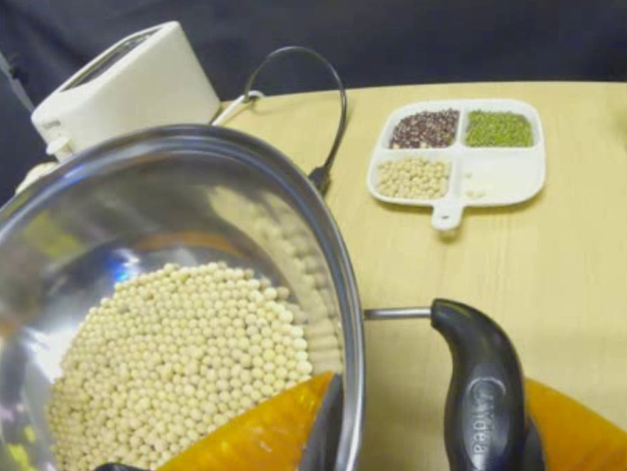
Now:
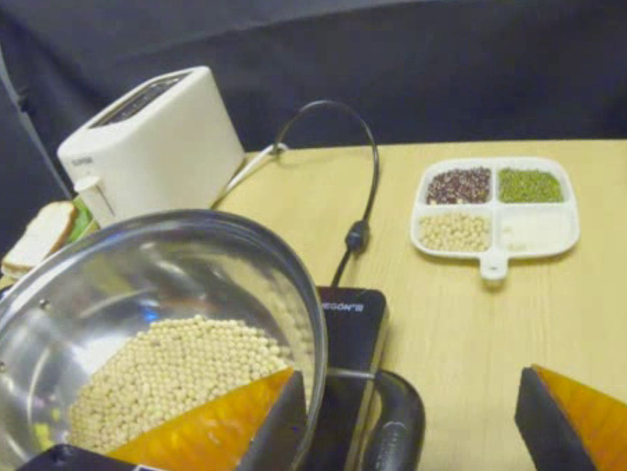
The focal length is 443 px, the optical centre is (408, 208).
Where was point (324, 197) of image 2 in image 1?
[292, 141]
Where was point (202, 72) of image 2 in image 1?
[171, 27]
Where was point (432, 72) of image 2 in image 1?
[407, 16]
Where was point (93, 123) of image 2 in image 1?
[66, 86]
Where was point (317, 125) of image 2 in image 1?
[285, 71]
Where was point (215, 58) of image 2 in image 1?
[187, 13]
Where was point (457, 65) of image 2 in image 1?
[433, 8]
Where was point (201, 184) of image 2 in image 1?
hidden
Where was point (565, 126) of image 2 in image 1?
[550, 70]
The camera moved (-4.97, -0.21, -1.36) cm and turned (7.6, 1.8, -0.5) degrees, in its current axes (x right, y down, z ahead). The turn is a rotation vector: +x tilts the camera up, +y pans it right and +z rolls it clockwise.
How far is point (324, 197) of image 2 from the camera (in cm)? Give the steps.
Same point in image 1: (292, 141)
Lens distortion: too large to triangulate
Depth: about 48.4 cm
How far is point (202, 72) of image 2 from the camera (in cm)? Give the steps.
Same point in image 1: (171, 27)
Lens distortion: too large to triangulate
Depth: about 47.0 cm
